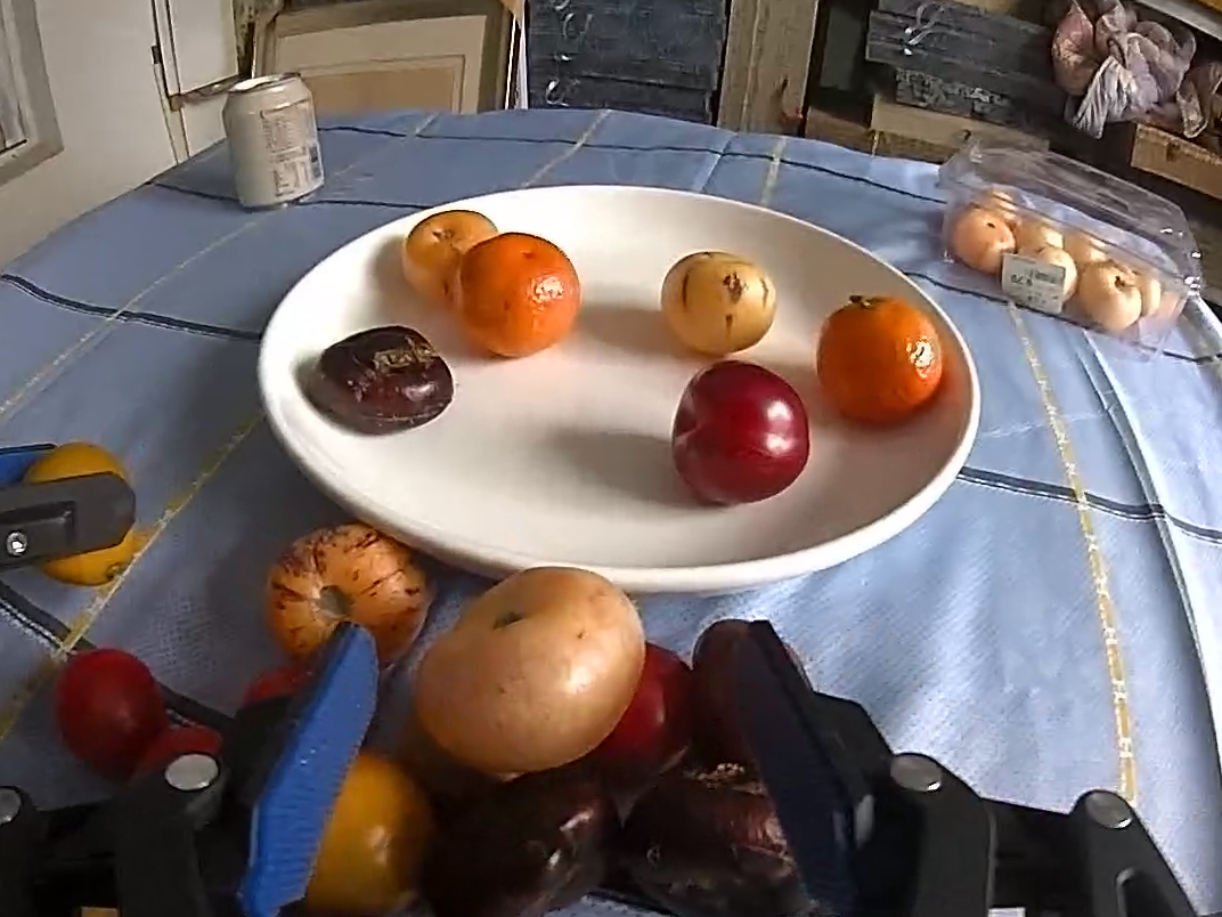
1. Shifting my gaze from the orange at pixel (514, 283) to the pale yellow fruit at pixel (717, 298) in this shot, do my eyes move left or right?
Right.
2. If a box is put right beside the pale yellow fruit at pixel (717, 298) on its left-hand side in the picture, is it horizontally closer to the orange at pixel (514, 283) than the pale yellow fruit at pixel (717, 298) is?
Yes.
